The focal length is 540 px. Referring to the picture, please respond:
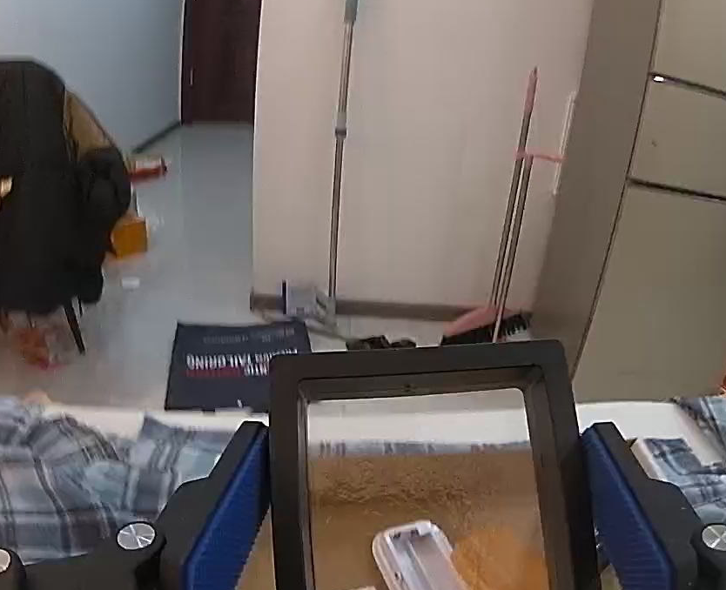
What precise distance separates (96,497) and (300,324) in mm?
1488

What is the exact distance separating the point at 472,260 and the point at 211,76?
3.146 m

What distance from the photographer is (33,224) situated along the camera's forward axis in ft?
3.665

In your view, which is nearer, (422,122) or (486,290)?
(422,122)

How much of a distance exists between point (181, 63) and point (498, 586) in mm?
4457

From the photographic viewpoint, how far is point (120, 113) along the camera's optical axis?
3.013 meters

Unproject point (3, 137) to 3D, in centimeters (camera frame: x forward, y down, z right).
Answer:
(104.0, -37.0, -88.4)

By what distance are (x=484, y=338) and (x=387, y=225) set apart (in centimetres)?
45.6

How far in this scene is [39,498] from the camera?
0.787 ft

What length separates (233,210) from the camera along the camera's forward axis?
256.8 cm

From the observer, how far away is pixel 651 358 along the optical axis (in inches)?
51.24

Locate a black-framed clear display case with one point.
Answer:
(424, 486)

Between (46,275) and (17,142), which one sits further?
(46,275)

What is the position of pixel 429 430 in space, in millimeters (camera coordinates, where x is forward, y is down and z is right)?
(116, 30, 15)

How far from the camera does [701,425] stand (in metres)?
0.353

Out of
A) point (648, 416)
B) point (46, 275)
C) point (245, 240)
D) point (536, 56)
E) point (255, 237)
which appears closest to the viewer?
point (648, 416)

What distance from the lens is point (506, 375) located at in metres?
0.117

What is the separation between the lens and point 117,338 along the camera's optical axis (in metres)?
1.613
